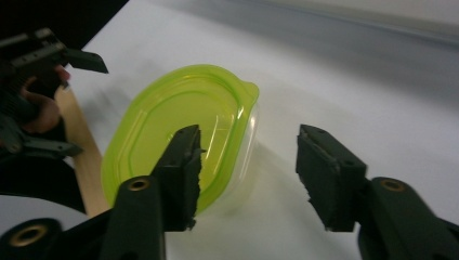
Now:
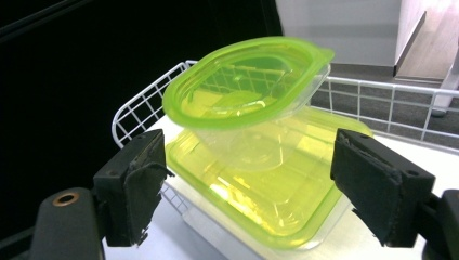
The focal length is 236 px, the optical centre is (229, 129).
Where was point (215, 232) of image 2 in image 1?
out of view
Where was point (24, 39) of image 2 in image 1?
out of view
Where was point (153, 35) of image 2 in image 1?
out of view
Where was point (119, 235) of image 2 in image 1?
on the gripper
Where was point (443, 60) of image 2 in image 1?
out of view
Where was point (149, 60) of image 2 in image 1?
out of view
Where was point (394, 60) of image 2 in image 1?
out of view
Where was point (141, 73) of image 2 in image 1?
out of view
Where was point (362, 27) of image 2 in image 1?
out of view
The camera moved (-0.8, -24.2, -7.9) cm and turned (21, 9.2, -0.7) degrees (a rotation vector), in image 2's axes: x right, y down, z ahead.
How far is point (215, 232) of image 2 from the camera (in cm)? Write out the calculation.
Same point in image 1: out of view, so can't triangulate
Estimated depth ~ 39.8 cm
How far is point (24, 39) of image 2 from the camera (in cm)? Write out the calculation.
Same point in image 1: out of view, so can't triangulate
Estimated depth ~ 83.2 cm
